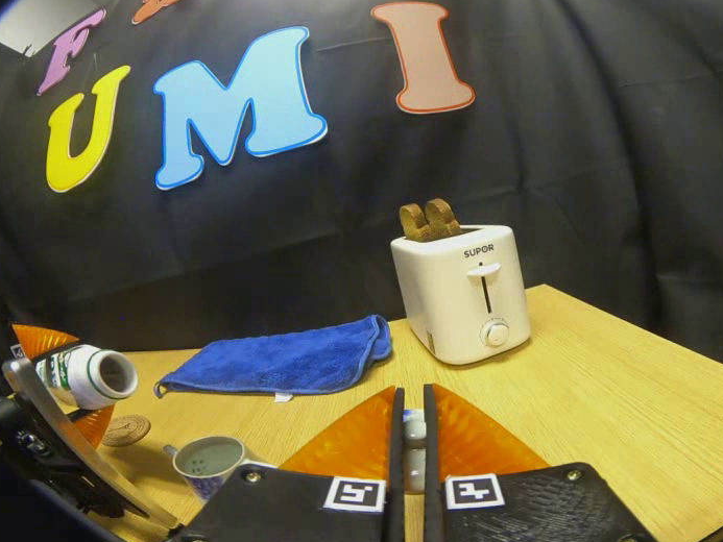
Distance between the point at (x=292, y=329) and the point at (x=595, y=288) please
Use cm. 58.5
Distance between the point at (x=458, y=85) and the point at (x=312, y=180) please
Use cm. 36.7
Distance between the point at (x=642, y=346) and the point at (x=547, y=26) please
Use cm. 70.6
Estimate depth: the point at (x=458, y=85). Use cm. 55.6
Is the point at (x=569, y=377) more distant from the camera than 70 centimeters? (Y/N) N
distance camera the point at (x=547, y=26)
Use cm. 43.3
